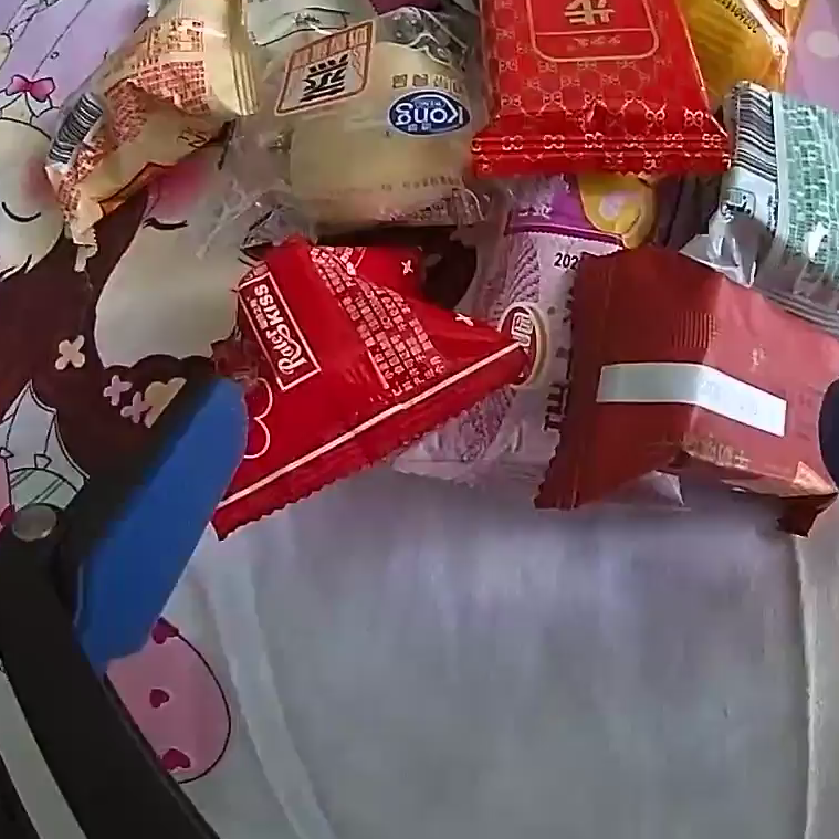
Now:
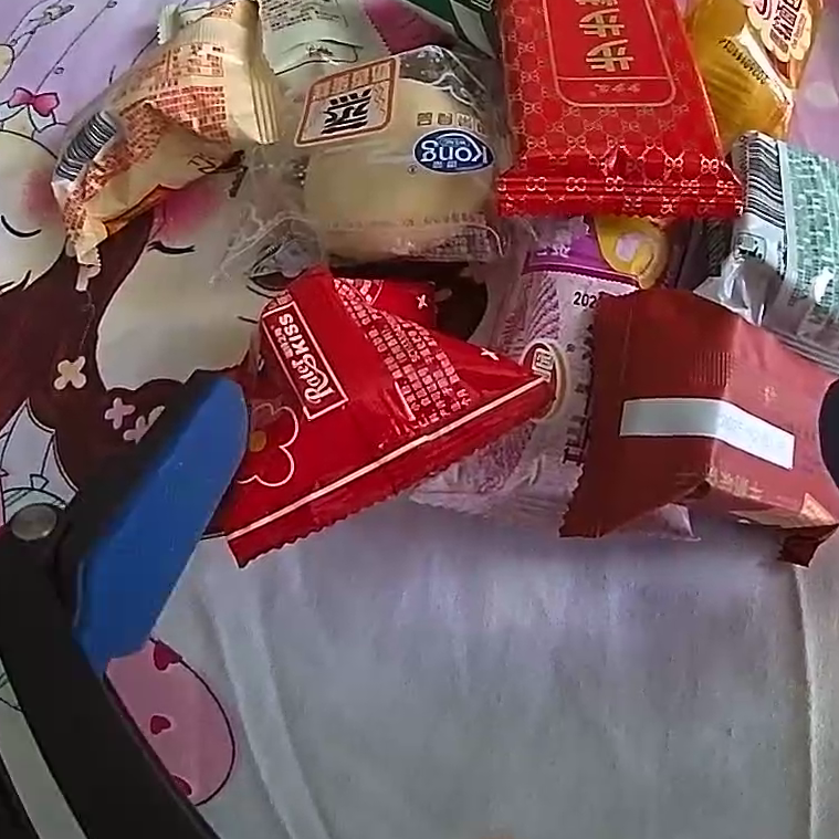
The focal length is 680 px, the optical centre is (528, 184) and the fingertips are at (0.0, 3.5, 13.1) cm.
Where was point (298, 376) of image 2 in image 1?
[272, 347]
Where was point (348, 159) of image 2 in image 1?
[327, 126]
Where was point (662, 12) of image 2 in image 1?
out of view
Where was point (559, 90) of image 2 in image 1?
[536, 45]
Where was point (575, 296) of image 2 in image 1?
[556, 258]
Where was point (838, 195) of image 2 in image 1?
[835, 146]
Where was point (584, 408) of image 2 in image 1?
[564, 373]
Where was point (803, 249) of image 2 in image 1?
[795, 203]
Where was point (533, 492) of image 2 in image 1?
[518, 460]
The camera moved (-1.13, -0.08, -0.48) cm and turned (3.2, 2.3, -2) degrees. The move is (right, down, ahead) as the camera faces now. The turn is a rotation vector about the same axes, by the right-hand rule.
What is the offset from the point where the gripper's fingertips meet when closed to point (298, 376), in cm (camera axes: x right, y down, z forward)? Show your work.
In image 1: (272, 347)
Lens distortion: large, but it mostly cancels out here
Corrected for the turn = (272, 347) rotated by (-3.2, -2.3, 2) degrees = (230, 381)
Disparity in x = 230 - 298 = -68 px
Pixels from centre = 230 - 528 = -298 px
Depth = (focal length * move right - pixels from centre * move ahead) / disparity = (680 * (-1.13) - (-298) * (-0.48)) / (-68) = (-768.4 - 143.04) / (-68) = -911.44 / (-68) = 13.4 cm
Right of the camera: about -4.9 cm
Down from the camera: about 4.1 cm
From the fingertips = (right, down, depth) - fingertips = (-4.9, 4.1, 13.4) - (0.0, 3.5, 13.1) = (-4.9, 0.6, 0.3) cm
Between the fingers? maybe
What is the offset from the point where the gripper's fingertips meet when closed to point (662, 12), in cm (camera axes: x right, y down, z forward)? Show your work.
In image 1: out of view, so can't triangulate
Estimated depth: about 19.3 cm
Right of the camera: about 3.9 cm
Down from the camera: about -5.1 cm
From the fingertips = (right, down, depth) - fingertips = (3.9, -5.1, 19.3) - (0.0, 3.5, 13.1) = (3.9, -8.6, 6.2) cm
Between the fingers? no
